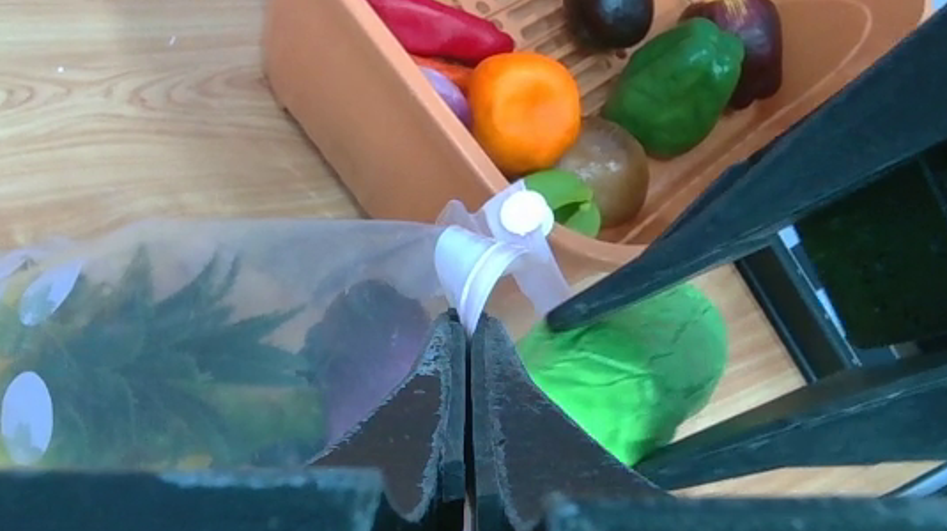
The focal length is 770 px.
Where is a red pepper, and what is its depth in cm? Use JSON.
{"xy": [439, 32], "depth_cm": 45.4}
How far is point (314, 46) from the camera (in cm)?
36.8
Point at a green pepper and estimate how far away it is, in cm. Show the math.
Position in the image: (680, 75)
Edge pixels: (628, 60), (722, 110)
Apparent size = sqrt((722 - 628)**2 + (110 - 60)**2) = 106 px
True size ~ 6.9 cm
Depth = focal length * true size / apparent size = 770 * 6.9 / 106 = 50.1 cm
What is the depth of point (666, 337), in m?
0.185
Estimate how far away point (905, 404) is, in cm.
14.4
